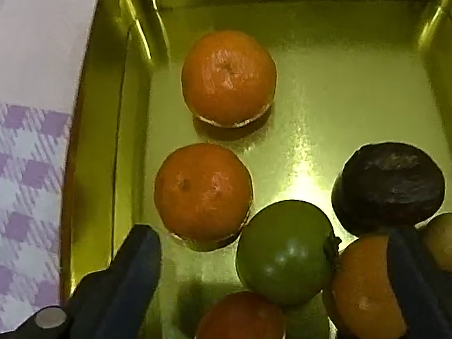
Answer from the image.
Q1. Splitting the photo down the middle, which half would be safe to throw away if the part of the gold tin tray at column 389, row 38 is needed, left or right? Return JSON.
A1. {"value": "left"}

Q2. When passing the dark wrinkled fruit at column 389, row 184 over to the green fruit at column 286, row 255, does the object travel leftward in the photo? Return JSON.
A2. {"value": "yes"}

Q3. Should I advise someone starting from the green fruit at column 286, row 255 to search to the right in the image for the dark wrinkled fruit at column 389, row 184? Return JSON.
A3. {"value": "yes"}

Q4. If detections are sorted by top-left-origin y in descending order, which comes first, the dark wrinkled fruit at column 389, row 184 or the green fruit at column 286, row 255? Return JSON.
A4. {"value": "the green fruit"}

